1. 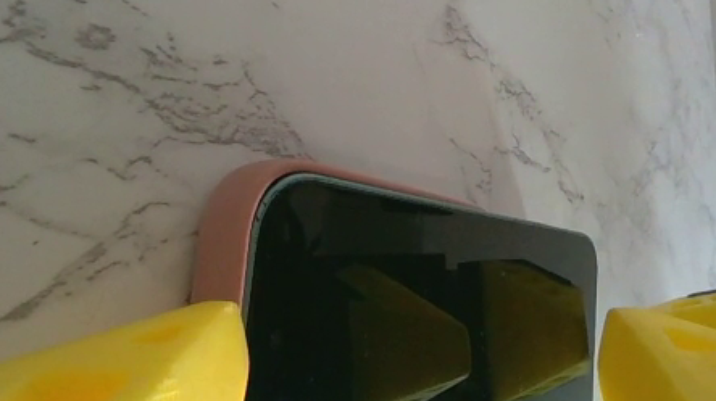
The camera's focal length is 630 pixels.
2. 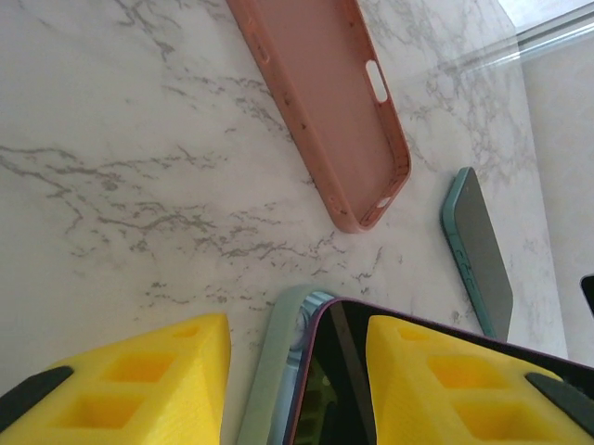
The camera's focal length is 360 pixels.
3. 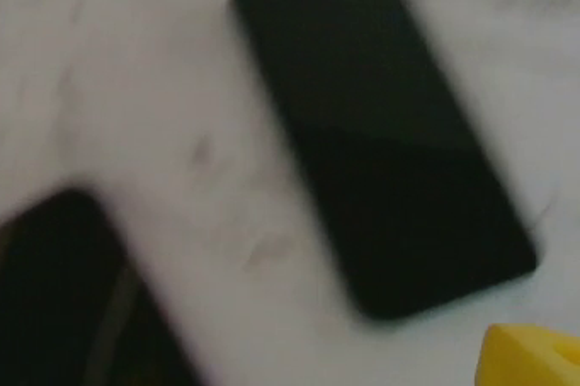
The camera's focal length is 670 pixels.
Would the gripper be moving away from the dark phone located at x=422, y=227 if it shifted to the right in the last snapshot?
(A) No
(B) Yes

(A)

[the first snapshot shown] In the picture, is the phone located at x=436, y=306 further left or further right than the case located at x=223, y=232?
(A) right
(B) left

(A)

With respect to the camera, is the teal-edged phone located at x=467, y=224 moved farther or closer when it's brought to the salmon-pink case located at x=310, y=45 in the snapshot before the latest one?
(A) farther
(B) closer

(B)

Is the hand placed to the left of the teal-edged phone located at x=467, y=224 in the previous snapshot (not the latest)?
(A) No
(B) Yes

(B)

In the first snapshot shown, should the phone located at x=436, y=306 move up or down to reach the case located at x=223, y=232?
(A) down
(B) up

(B)

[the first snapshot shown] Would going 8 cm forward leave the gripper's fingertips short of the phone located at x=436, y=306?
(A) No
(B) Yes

(A)

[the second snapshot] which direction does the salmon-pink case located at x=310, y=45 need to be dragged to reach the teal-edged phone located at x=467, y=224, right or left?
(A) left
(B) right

(B)

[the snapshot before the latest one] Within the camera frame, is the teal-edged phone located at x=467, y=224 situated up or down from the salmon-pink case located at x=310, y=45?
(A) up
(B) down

(B)

